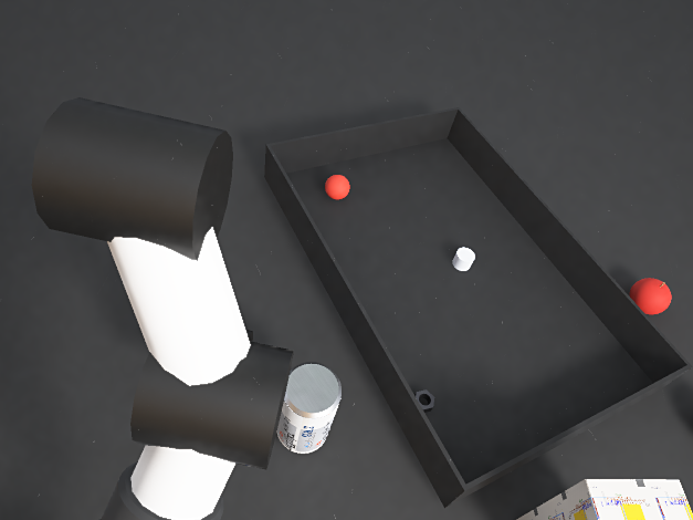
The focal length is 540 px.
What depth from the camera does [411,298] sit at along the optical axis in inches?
32.90

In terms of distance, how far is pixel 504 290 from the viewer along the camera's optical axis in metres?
0.88

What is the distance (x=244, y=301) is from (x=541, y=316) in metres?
0.46

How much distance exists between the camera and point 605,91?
1.32 m

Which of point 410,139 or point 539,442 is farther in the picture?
point 410,139

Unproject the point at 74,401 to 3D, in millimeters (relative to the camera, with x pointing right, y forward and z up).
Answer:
(-334, 663, -173)

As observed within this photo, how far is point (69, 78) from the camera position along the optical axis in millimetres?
1033

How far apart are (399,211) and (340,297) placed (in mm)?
244

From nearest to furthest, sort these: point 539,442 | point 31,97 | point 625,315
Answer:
1. point 539,442
2. point 625,315
3. point 31,97

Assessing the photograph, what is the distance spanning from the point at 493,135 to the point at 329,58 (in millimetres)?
408

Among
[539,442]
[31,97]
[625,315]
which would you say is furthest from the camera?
[31,97]

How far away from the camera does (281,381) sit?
0.31 meters

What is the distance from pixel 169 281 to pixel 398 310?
0.56 metres

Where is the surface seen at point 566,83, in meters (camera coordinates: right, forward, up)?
(0.540, 1.314, 0.433)

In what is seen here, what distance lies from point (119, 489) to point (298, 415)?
0.26m

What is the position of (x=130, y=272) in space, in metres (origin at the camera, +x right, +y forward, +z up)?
(-0.115, 0.288, -0.007)

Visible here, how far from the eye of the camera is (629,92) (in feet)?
4.38

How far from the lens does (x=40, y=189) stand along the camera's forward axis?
26.4 cm

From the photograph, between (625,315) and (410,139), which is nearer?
(625,315)

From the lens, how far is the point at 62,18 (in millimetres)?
1149

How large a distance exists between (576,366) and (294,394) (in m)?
0.46

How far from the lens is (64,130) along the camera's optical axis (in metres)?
0.26
